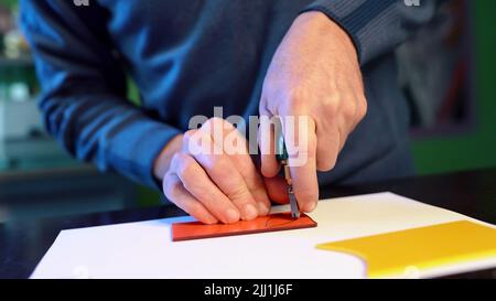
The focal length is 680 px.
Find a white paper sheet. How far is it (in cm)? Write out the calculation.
Location: (239, 249)
Edges: (38, 266), (464, 216)
Span in the image = sqrt((464 - 38)**2 + (266 - 216)**2) = 429 px
Actual span ~ 34.0 cm
Depth = focal length * actual span / span in the image = 680 * 34.0 / 429 = 53.9 cm
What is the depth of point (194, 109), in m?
0.794
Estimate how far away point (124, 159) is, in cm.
77.5
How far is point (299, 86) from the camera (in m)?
0.590
